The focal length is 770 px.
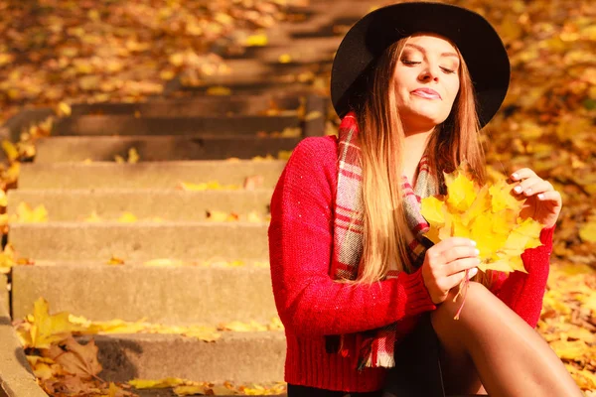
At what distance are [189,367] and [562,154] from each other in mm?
2658

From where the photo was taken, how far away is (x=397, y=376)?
1971mm

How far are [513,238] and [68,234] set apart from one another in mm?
2389

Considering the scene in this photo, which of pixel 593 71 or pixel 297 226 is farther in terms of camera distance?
pixel 593 71

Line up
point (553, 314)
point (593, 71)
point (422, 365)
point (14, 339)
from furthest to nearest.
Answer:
point (593, 71) → point (553, 314) → point (14, 339) → point (422, 365)

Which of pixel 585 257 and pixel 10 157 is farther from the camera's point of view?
pixel 10 157

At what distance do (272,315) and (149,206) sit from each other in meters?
1.06

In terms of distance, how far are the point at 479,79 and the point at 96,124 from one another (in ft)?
11.1

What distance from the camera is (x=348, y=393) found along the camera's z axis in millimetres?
2084

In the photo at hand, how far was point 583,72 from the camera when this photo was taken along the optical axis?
17.1 feet

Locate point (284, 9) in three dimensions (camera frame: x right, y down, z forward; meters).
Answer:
(-0.15, -2.12, 8.61)

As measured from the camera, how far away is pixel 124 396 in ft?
8.62

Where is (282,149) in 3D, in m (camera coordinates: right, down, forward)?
(-0.09, -0.30, 4.64)

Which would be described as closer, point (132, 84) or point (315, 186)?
point (315, 186)

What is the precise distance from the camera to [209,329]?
3207 millimetres

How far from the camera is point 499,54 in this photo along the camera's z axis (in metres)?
2.29

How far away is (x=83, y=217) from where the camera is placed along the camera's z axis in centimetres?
400

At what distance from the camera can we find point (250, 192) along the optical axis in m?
3.95

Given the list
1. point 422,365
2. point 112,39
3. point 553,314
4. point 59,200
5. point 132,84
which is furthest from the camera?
point 112,39

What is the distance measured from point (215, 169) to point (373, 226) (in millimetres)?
2388

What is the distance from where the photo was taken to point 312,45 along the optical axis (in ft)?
22.6

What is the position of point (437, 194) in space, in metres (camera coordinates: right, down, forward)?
(0.41, -0.01, 2.23)

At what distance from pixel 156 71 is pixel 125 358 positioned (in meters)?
4.59
